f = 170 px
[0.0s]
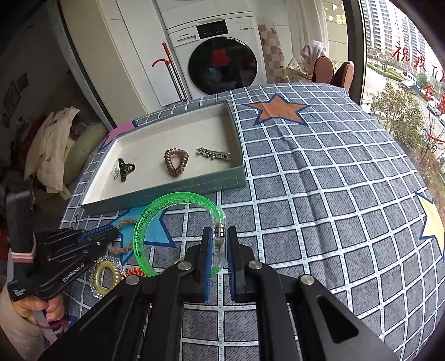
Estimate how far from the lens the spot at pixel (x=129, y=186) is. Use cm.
27.4
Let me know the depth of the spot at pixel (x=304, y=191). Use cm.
19.1
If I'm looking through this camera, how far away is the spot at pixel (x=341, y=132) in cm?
23.7
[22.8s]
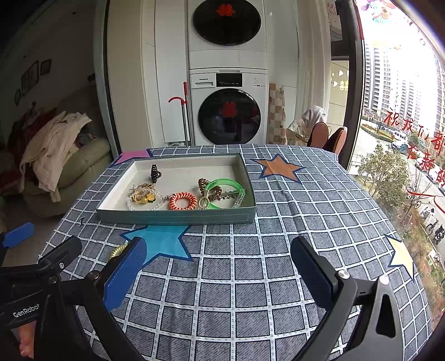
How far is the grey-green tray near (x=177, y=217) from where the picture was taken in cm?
26.5
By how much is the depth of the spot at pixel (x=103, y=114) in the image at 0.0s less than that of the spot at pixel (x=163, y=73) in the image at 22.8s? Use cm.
14.6
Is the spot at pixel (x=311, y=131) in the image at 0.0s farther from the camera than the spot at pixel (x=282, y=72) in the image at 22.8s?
No.
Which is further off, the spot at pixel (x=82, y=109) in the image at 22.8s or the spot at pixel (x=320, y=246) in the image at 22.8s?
spot at pixel (x=82, y=109) in the image at 22.8s
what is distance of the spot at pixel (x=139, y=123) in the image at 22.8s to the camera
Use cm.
99.4
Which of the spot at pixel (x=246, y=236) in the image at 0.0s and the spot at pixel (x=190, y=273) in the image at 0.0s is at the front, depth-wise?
spot at pixel (x=190, y=273) in the image at 0.0s
